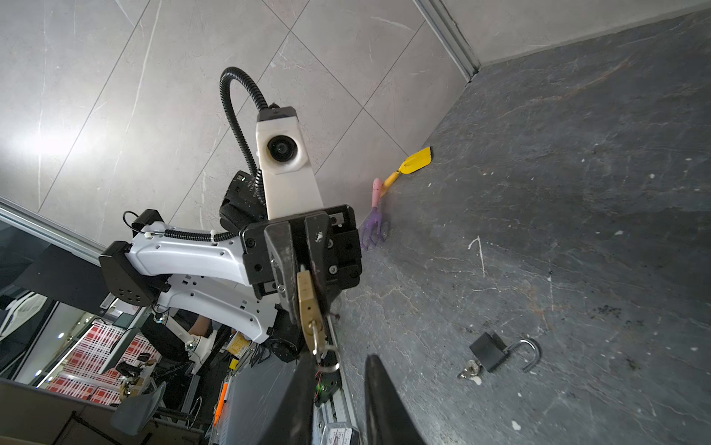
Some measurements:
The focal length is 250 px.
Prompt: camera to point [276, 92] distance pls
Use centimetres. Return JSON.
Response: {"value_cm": 65.3}

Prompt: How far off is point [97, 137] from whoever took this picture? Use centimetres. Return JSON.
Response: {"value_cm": 59.8}

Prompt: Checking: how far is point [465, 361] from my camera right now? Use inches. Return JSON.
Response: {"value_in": 12.6}

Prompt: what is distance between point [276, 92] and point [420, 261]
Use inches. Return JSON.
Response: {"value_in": 21.1}

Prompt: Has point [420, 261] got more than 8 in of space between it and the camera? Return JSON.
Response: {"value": true}

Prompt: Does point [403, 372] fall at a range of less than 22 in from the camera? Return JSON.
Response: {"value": true}

